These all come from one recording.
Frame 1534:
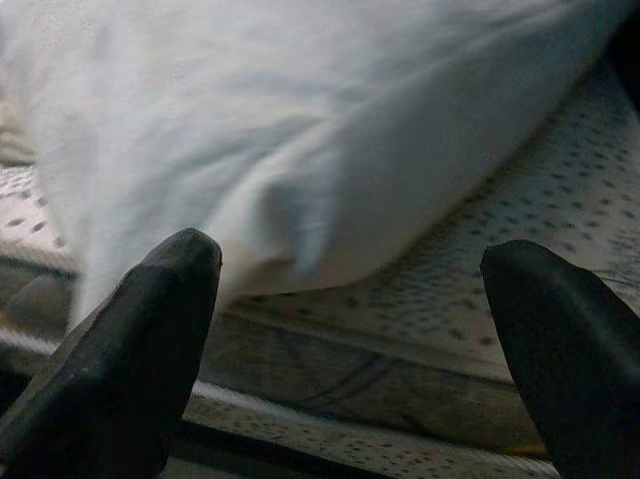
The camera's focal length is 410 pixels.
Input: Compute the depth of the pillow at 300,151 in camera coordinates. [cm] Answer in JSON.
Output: {"result_cm": 12}
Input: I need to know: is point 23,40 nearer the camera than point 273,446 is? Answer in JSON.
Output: {"result": true}
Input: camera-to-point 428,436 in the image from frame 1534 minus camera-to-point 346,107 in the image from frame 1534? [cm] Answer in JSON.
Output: {"result_cm": 12}
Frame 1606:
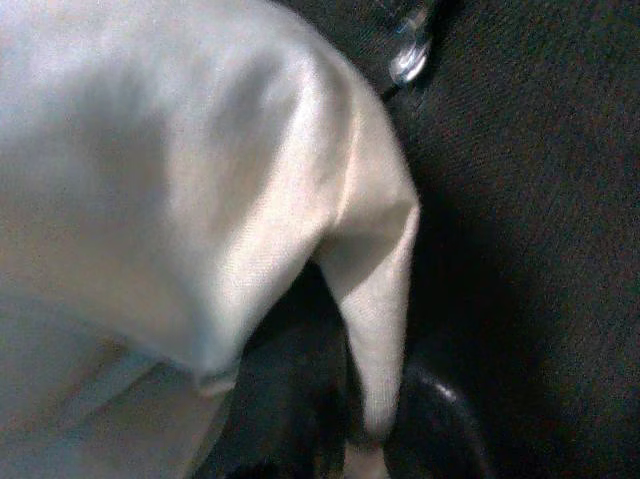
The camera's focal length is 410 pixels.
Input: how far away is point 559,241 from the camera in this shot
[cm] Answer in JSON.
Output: {"result_cm": 7}
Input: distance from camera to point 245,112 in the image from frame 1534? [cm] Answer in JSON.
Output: {"result_cm": 13}
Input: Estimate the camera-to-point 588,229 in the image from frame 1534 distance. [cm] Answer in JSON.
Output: {"result_cm": 29}
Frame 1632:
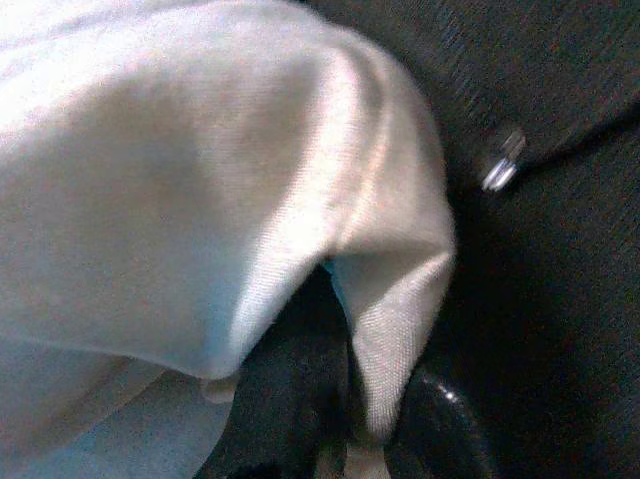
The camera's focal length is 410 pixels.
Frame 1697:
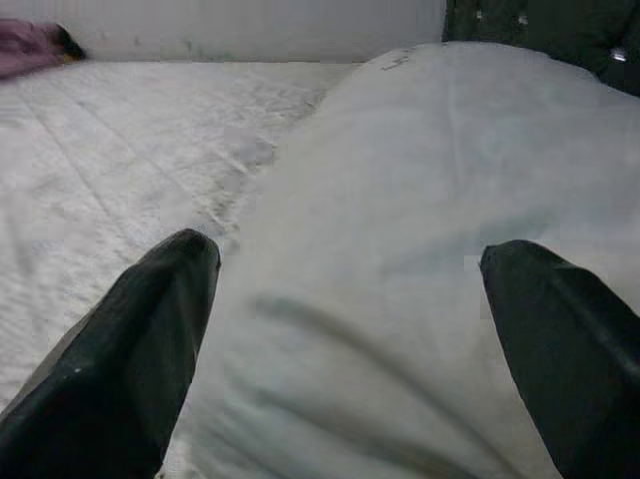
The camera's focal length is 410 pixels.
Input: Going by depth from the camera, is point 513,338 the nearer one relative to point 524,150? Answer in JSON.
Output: {"result": true}
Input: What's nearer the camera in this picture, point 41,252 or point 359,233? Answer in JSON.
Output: {"result": "point 359,233"}
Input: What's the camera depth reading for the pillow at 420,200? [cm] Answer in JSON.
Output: {"result_cm": 19}
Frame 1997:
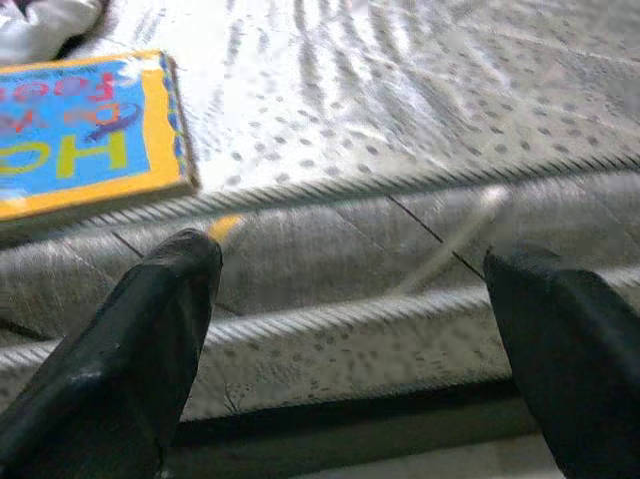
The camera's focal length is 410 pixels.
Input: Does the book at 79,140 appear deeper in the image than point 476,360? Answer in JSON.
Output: {"result": false}
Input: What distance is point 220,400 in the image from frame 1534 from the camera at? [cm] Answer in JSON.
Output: {"result_cm": 27}
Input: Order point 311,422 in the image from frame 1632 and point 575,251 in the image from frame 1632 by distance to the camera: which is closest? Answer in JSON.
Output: {"result": "point 311,422 in the image from frame 1632"}
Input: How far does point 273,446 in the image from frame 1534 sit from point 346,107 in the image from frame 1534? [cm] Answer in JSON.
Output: {"result_cm": 37}
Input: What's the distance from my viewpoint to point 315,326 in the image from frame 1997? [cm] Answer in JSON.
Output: {"result_cm": 24}
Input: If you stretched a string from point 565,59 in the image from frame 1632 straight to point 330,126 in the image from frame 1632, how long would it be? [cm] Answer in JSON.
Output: {"result_cm": 4}
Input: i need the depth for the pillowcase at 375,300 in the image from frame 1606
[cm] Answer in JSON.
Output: {"result_cm": 6}
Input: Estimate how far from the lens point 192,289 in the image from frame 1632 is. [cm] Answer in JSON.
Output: {"result_cm": 6}
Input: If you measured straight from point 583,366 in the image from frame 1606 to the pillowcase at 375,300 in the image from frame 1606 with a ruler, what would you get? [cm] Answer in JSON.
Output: {"result_cm": 5}
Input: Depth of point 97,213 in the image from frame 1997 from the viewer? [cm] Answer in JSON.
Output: {"result_cm": 21}
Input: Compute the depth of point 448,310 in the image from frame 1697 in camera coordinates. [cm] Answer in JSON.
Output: {"result_cm": 15}
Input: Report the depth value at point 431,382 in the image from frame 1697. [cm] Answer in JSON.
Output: {"result_cm": 14}
